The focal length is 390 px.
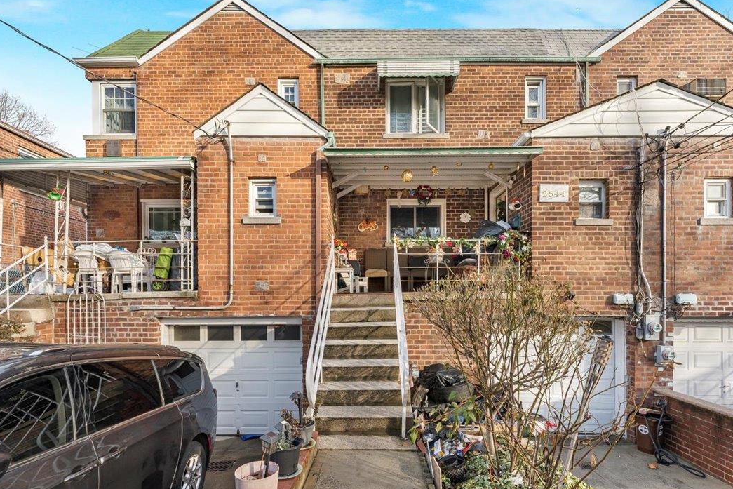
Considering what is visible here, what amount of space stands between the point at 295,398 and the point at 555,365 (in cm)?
346

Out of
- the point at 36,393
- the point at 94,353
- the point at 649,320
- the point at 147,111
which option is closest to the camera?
the point at 36,393

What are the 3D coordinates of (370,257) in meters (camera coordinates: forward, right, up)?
(9.66, 0.11, -0.33)

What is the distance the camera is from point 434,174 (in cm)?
834

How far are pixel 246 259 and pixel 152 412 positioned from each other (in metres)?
4.27

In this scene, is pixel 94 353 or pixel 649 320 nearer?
pixel 94 353

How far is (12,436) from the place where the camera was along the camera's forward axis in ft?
7.91

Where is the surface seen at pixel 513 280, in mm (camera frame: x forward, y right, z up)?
(4161, 1555, -378)

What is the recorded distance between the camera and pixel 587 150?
25.0 feet

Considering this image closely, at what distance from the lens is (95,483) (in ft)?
9.05

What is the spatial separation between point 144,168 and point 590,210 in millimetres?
8934

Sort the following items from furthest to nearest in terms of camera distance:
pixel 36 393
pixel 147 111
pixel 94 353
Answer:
pixel 147 111 > pixel 94 353 > pixel 36 393

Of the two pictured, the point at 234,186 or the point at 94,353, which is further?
the point at 234,186

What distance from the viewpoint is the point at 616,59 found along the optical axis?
10.2 m

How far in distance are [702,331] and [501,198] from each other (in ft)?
15.6

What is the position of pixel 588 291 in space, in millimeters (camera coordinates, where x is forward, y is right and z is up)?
(7481, 4242, -895)

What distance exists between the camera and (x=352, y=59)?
1007 cm

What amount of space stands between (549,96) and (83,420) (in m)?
11.1

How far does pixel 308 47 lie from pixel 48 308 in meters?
8.14

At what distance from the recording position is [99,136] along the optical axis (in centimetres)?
990

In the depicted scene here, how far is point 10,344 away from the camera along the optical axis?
3247 millimetres

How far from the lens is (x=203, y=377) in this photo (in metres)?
4.57
